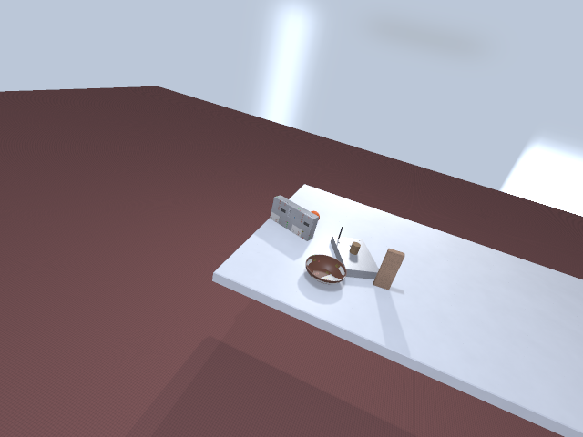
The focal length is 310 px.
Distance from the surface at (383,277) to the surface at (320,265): 0.168m
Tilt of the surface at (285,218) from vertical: 0 deg
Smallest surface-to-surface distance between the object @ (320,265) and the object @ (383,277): 0.084m
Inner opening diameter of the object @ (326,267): 0.105m
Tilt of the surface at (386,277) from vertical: 0 deg
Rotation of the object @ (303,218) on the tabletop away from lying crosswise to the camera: 39 deg
